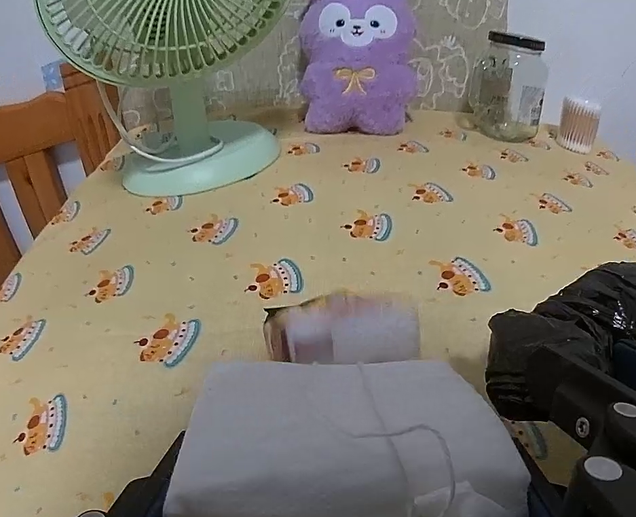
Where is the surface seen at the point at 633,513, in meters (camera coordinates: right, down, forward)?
(0.044, 0.034, 0.038)

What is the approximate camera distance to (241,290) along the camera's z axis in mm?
254

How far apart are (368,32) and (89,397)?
44.8cm

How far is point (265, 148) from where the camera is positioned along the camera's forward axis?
0.426 m

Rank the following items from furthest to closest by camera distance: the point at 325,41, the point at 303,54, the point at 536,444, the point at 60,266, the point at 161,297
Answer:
the point at 303,54, the point at 325,41, the point at 60,266, the point at 161,297, the point at 536,444

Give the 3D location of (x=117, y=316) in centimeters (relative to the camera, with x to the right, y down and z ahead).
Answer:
(-12.7, 3.2, 24.0)

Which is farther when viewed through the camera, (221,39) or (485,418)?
(221,39)

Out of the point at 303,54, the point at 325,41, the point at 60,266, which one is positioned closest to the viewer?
the point at 60,266

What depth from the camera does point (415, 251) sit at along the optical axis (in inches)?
11.04

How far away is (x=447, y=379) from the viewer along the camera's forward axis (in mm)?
110

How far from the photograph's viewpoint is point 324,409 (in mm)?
97

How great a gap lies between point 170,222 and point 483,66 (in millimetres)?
403

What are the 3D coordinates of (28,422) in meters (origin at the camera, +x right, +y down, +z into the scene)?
(-0.160, 0.081, 0.174)

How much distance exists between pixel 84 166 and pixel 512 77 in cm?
60.1

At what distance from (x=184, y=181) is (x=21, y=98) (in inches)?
16.45

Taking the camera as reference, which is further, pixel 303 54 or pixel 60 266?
pixel 303 54

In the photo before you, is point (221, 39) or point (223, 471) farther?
point (221, 39)

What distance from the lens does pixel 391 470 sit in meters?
0.077

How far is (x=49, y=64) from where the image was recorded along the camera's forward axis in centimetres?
48.7

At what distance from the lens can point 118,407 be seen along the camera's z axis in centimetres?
18.4

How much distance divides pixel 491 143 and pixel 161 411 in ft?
1.504

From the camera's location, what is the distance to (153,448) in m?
0.165

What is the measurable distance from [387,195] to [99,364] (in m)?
0.254
